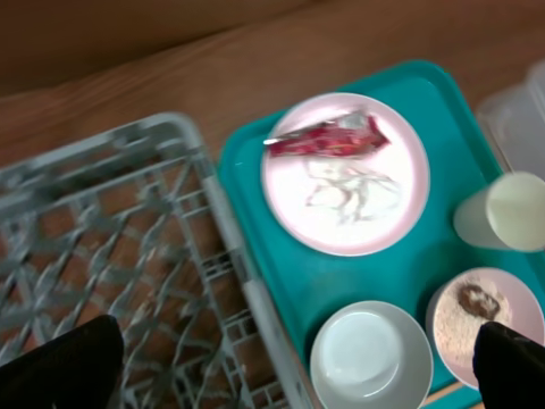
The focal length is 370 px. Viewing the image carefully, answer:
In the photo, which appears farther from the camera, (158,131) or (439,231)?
(439,231)

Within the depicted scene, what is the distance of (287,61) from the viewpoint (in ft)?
1.485

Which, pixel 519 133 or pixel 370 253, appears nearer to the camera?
pixel 370 253

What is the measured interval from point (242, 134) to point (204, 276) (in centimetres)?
16.0

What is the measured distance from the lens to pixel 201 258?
1.296 ft

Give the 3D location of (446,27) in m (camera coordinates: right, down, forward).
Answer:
(0.228, -0.231, 0.464)

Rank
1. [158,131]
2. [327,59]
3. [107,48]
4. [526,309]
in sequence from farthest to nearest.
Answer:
[327,59]
[107,48]
[526,309]
[158,131]

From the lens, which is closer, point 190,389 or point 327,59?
point 190,389

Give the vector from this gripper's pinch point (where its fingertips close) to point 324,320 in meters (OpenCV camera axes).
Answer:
(0.050, 0.092, 0.302)

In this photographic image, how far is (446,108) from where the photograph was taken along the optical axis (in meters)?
0.441

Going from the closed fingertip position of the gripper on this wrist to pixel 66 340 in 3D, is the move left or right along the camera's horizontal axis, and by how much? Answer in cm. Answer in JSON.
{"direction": "left", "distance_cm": 4.9}

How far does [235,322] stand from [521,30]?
0.518 metres

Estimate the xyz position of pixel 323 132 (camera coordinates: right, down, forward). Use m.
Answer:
(0.056, -0.079, 0.404)

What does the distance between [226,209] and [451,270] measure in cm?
26.9

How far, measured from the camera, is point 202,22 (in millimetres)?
430

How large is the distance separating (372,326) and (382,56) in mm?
326

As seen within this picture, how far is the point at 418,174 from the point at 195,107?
0.887 ft

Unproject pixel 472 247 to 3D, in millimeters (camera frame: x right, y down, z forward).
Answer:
(234, 50, 413)

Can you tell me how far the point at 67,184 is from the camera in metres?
0.378

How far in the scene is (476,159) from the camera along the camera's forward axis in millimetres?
430

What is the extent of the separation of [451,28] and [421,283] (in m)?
0.330

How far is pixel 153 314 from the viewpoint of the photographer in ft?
1.270

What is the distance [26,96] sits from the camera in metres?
0.442

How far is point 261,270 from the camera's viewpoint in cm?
39.0

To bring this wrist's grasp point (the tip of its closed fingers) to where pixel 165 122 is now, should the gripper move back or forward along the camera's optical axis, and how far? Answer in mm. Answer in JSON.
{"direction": "forward", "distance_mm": 236}

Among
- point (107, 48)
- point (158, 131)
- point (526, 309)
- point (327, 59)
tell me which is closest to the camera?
point (158, 131)

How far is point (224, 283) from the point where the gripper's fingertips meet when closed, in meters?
0.305
